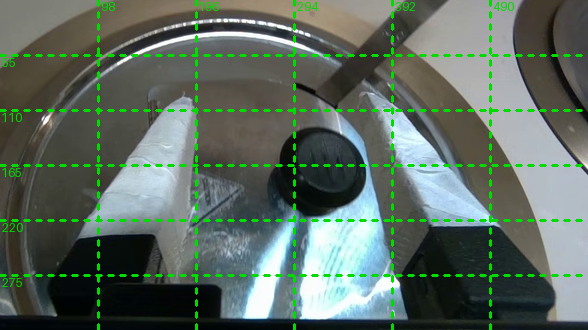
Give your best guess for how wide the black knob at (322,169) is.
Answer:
4.4 centimetres.
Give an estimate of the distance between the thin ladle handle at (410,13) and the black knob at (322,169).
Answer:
9.1 centimetres.
